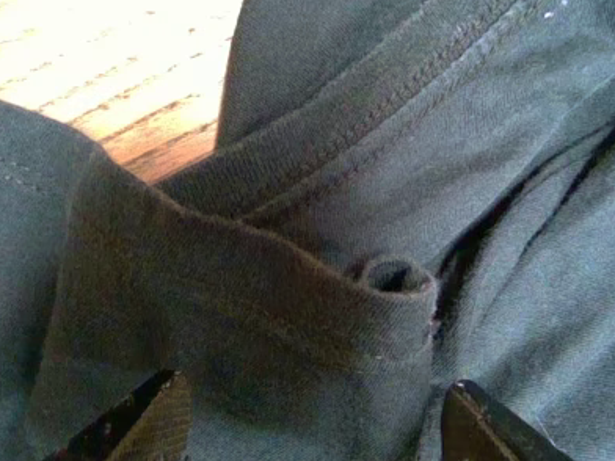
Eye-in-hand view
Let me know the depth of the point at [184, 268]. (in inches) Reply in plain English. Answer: Relative to the camera, the point at [184, 268] sits at a depth of 4 inches.
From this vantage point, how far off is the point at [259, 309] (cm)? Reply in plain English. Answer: The point at [259, 309] sits 10 centimeters from the camera.
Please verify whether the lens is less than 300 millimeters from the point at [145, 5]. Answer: yes
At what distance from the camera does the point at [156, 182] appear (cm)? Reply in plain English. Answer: The depth of the point at [156, 182] is 12 centimeters.
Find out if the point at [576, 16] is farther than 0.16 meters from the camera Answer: no
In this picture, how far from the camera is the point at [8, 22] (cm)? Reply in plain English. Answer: The point at [8, 22] lies at roughly 11 centimeters from the camera.
